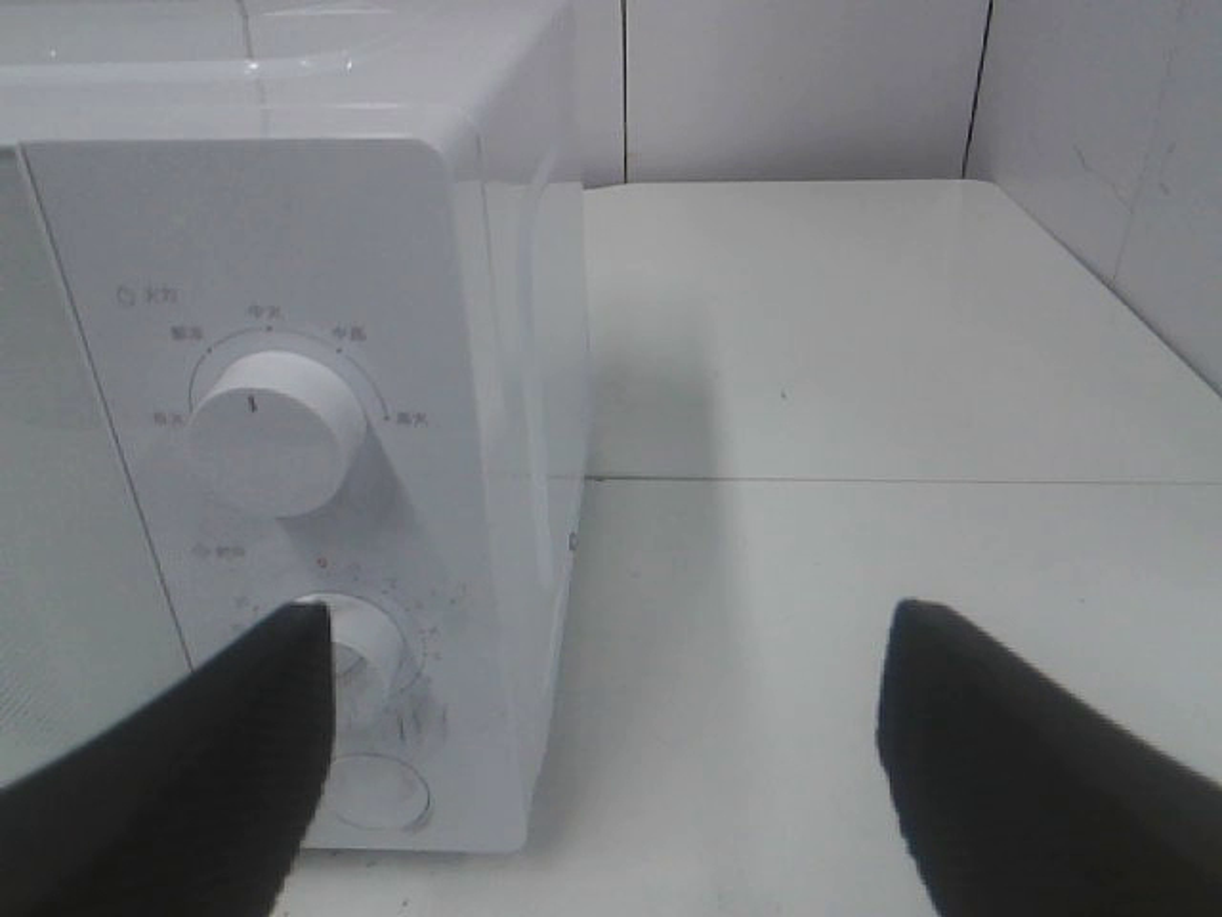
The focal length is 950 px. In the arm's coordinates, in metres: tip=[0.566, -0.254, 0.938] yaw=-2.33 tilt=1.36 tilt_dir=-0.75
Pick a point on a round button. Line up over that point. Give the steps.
Round button: pixel (277, 428)
Going straight down, the gripper lands: below the image
Error right in the image ≈ -0.075 m
Error up in the image ≈ 0.099 m
Image right, in the arm's axes = (cos(yaw), sin(yaw)) = (cos(-2.33), sin(-2.33)) = (-0.688, -0.725)
Image up, in the arm's axes = (-sin(yaw), cos(yaw)) = (0.725, -0.688)
Move = error right × image right + error up × image up = -0.075 × (-0.688, -0.725) + 0.099 × (0.725, -0.688) = (0.123, -0.014) m
Target = tip + move = (0.566, -0.254) + (0.123, -0.014) = (0.689, -0.268) m
Distance to move = √(0.123² + (-0.014)²) = 0.124 m
Lined up before moving (within 0.02 m)? 0.124 ≥ 0.02, so no
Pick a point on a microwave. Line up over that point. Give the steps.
Microwave: pixel (294, 281)
Going straight down, the gripper lands: below the image
Error right in the image ≈ -0.070 m
Error up in the image ≈ 0.117 m
Image right, in the arm's axes = (cos(yaw), sin(yaw)) = (cos(-2.33), sin(-2.33)) = (-0.688, -0.725)
Image up, in the arm's axes = (-sin(yaw), cos(yaw)) = (0.725, -0.688)
Move = error right × image right + error up × image up = -0.070 × (-0.688, -0.725) + 0.117 × (0.725, -0.688) = (0.133, -0.030) m
Target = tip + move = (0.566, -0.254) + (0.133, -0.030) = (0.699, -0.284) m
Distance to move = √(0.133² + (-0.030)²) = 0.136 m
Lined up before moving (within 0.02 m)? 0.136 ≥ 0.02, so no
